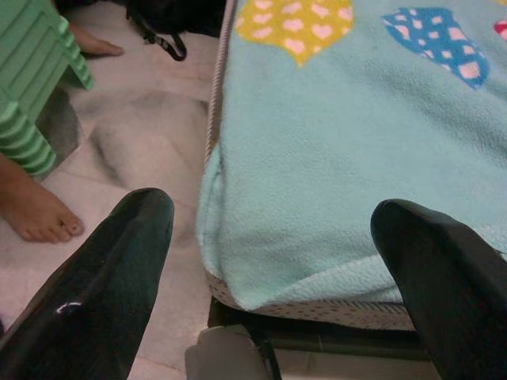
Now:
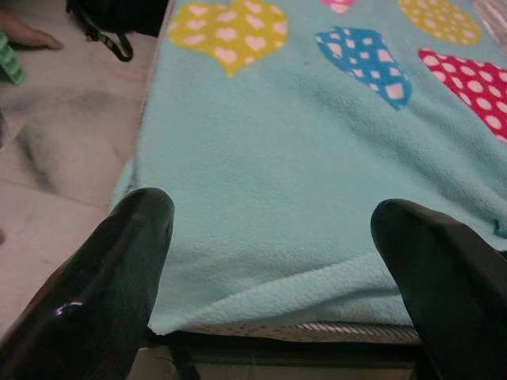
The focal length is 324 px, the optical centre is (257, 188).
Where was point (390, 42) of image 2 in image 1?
[462, 19]
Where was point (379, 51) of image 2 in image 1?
[450, 30]
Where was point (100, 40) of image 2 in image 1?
[156, 43]
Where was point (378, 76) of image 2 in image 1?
[450, 56]
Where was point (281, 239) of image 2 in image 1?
[363, 221]
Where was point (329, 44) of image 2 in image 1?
[396, 26]
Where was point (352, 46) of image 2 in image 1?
[420, 26]
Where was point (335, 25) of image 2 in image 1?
[401, 7]
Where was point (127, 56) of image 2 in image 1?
[182, 55]
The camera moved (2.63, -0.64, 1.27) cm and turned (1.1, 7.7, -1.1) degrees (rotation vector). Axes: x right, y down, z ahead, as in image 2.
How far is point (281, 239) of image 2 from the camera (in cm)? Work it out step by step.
In image 1: (363, 221)
Lens distortion: small
With the camera's turn undone = (363, 221) rotated by (-1.1, -7.7, 1.1) degrees = (316, 228)
Parallax in x = 316 - 281 = 35 px
Pixels from centre = 316 - 257 = 59 px
Depth = (focal length * move right - pixels from centre * move ahead) / parallax = (324 * 2.63 - 59 * 1.27) / 35 = (852.12 - 74.93) / 35 = 777.19 / 35 = 22.2 cm
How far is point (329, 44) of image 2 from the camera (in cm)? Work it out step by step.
In image 1: (396, 26)
Lens distortion: small
With the camera's turn undone = (396, 26) rotated by (-1.1, -7.7, 1.1) degrees = (349, 43)
Parallax in x = 349 - 329 = 20 px
Pixels from centre = 349 - 257 = 92 px
Depth = (focal length * move right - pixels from centre * move ahead) / parallax = (324 * 2.63 - 92 * 1.27) / 20 = (852.12 - 116.84) / 20 = 735.28 / 20 = 36.8 cm
